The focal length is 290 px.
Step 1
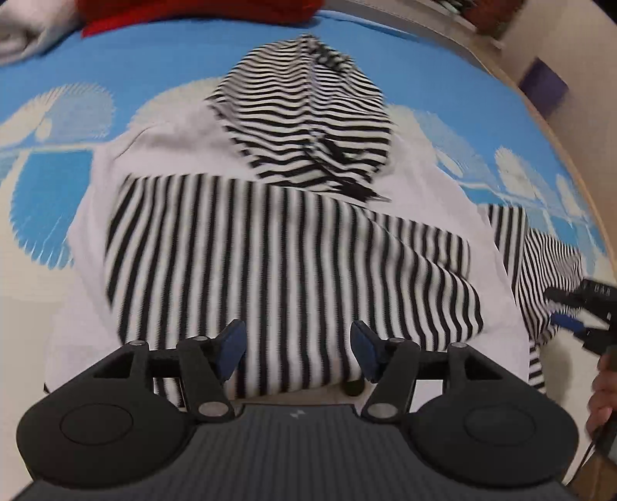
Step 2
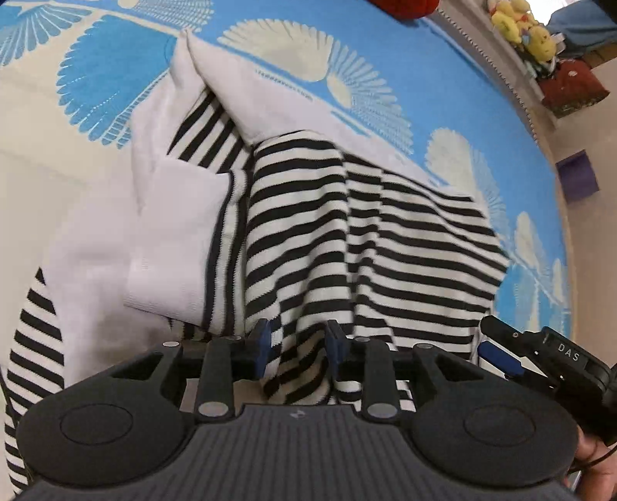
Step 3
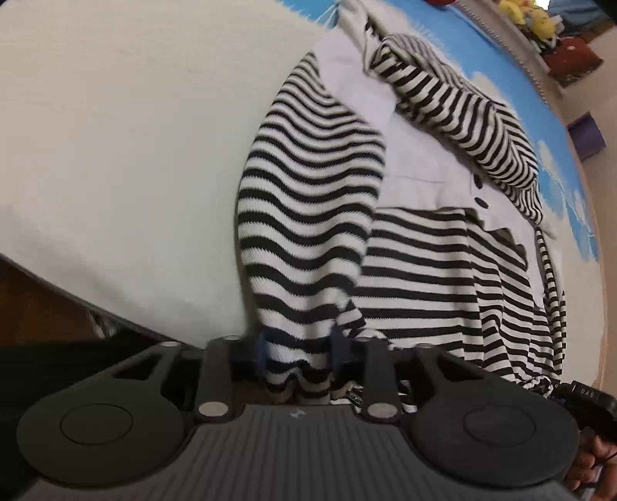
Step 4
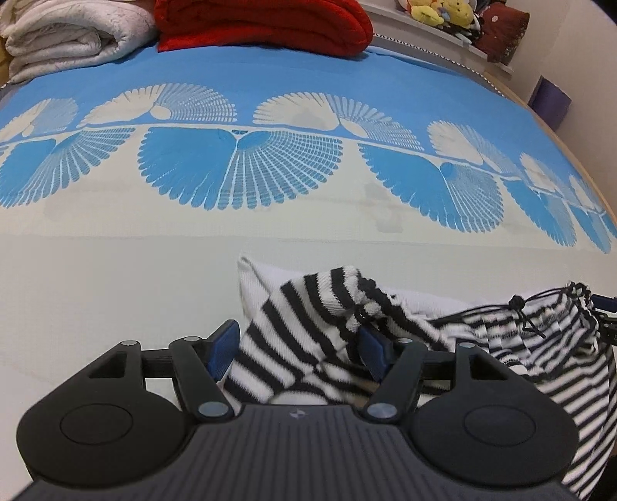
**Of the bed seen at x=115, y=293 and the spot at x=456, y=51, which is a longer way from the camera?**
the spot at x=456, y=51

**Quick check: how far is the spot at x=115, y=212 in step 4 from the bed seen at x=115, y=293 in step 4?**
roughly 96 millimetres

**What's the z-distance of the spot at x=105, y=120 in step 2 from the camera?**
roughly 175 millimetres

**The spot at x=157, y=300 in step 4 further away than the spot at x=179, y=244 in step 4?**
no

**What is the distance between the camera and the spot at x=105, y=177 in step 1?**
roughly 230 millimetres

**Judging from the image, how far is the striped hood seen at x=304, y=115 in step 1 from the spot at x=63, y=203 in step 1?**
roughly 296 millimetres

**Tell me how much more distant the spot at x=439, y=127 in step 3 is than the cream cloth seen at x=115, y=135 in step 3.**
roughly 100 millimetres

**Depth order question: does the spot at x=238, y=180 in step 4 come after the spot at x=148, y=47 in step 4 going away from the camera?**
no

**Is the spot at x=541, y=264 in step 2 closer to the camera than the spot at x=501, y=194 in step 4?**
no

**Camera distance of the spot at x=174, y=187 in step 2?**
roughly 192 millimetres

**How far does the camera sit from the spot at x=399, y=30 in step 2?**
roughly 448 millimetres

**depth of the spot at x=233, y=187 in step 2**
roughly 208 millimetres

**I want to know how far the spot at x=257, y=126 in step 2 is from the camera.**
roughly 216 millimetres

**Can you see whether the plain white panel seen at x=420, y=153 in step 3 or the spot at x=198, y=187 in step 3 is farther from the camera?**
the plain white panel seen at x=420, y=153 in step 3

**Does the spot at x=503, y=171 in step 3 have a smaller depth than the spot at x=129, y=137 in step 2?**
no

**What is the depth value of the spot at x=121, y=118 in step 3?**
roughly 178 millimetres

